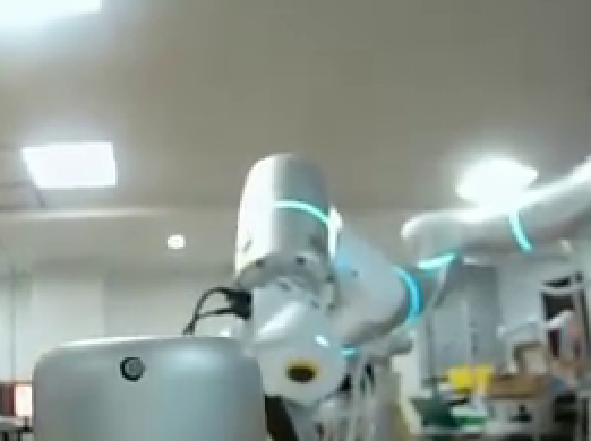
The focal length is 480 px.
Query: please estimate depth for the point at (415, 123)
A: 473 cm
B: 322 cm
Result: B
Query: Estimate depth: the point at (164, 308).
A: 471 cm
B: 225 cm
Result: A
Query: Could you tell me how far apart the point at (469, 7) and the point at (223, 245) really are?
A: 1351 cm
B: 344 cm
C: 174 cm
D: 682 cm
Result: B
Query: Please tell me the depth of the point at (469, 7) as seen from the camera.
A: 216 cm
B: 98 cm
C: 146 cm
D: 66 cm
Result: A
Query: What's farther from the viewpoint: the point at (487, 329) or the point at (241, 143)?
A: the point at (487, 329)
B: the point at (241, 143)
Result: A
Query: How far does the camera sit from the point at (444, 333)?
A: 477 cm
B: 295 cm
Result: A
